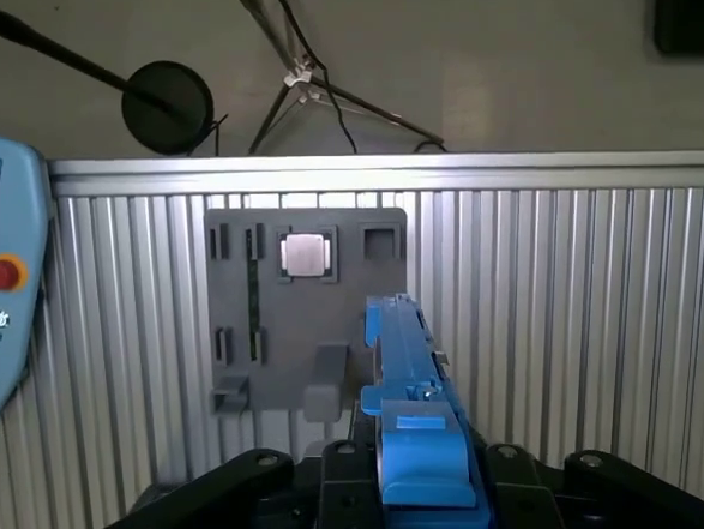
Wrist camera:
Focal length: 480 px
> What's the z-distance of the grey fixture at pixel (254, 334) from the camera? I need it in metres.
0.491 m
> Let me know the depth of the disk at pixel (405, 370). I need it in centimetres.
15.4 cm
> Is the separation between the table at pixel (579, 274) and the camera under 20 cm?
No
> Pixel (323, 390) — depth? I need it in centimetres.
36.5 cm
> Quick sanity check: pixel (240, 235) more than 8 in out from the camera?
Yes
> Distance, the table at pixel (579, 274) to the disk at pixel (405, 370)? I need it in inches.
16.1 in
